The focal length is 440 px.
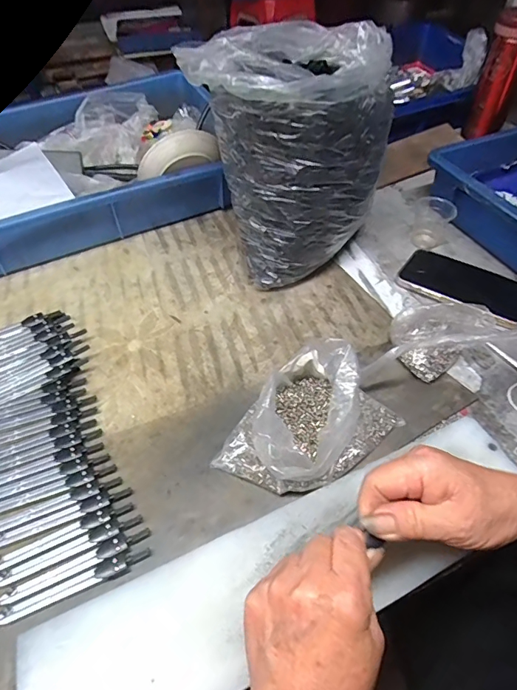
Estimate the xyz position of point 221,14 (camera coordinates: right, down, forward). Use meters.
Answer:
(-0.156, -1.415, 1.863)

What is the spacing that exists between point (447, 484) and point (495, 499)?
2.8 centimetres

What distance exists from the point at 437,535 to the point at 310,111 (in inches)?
13.78

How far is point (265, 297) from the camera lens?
20.37 inches

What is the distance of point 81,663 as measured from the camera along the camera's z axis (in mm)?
292

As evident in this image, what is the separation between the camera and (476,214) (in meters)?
0.541

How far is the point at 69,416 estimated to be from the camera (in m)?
0.411

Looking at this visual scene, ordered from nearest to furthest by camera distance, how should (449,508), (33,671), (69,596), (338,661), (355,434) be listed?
1. (338,661)
2. (449,508)
3. (33,671)
4. (69,596)
5. (355,434)

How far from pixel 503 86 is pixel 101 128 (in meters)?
0.566

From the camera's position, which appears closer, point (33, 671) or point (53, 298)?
point (33, 671)

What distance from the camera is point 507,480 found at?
271mm

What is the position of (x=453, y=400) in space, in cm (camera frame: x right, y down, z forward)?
(18.9, 5.3, 42.1)

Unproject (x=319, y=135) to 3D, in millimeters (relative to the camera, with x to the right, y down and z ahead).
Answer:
(56, -193, 401)

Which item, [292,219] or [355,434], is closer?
[355,434]

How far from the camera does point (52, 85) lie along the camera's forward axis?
2.100 meters

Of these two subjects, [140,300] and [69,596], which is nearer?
[69,596]

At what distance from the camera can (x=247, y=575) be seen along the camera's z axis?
323mm

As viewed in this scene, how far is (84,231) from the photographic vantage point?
21.37 inches

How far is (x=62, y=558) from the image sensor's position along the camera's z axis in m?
0.335

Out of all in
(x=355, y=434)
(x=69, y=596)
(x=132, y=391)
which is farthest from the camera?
(x=132, y=391)

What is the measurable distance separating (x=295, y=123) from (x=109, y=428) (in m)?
0.330

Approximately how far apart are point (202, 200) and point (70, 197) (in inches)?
6.68

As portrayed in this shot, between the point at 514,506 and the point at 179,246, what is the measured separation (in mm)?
468
